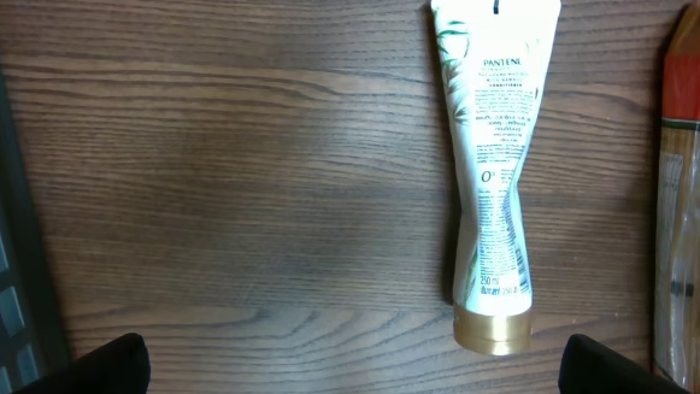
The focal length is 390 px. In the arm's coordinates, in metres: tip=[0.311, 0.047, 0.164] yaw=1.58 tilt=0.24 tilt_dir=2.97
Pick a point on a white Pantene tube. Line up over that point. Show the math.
White Pantene tube: at (495, 35)
Going straight down, the gripper lands at: (336, 212)
Error right in the picture ≈ 0.090 m
Error up in the picture ≈ 0.108 m
Picture right, in the arm's axes = (cos(yaw), sin(yaw)) = (cos(1.58), sin(1.58)) = (-0.009, 1.000)
Picture up, in the arm's axes = (-sin(yaw), cos(yaw)) = (-1.000, -0.009)
Move = error right * picture right + error up * picture up = 0.090 * (-0.009, 1.000) + 0.108 * (-1.000, -0.009) = (-0.109, 0.089) m
New position = tip + move = (0.311, 0.047) + (-0.109, 0.089) = (0.202, 0.136) m
Length of the move = sqrt((-0.109)^2 + 0.089^2) = 0.141 m
Lined up before the move (within 0.02 m)? 0.141 >= 0.02, so no
